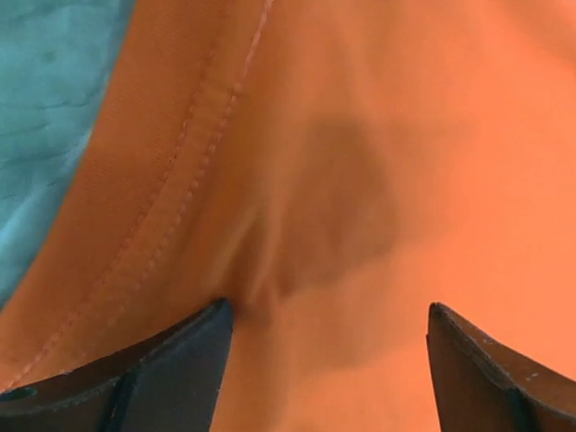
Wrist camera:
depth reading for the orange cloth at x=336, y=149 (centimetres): 14.5
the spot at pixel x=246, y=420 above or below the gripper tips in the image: below
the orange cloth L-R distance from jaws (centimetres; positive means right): +0.3
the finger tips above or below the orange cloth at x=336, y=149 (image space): below
